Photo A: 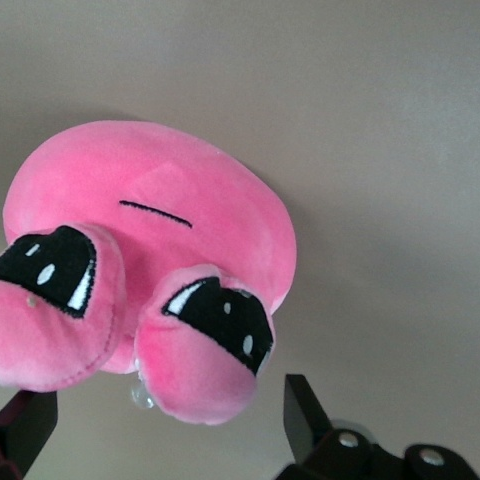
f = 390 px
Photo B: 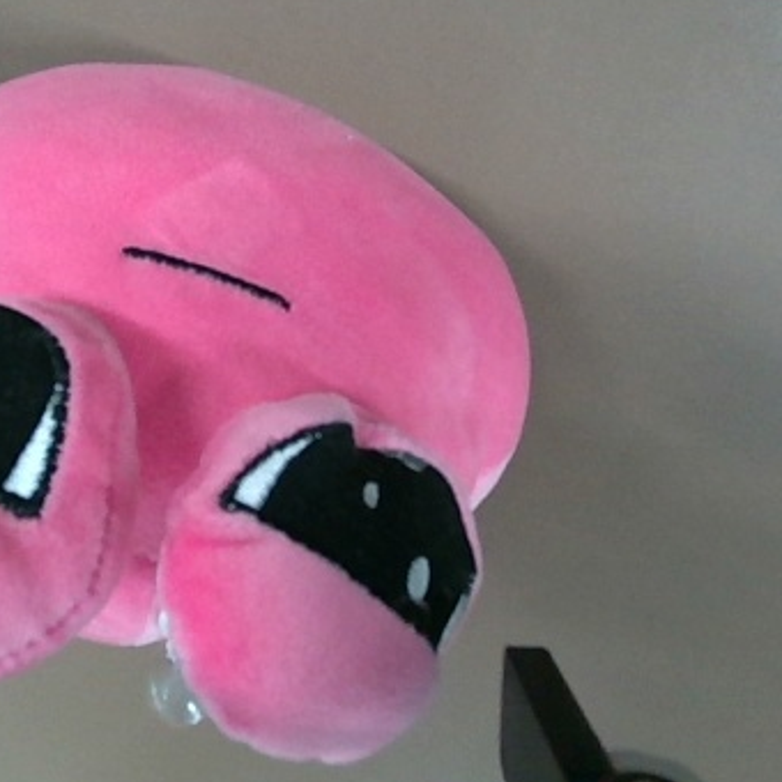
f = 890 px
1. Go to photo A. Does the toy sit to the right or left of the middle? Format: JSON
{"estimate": "left"}
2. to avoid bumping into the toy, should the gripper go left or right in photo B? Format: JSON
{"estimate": "right"}
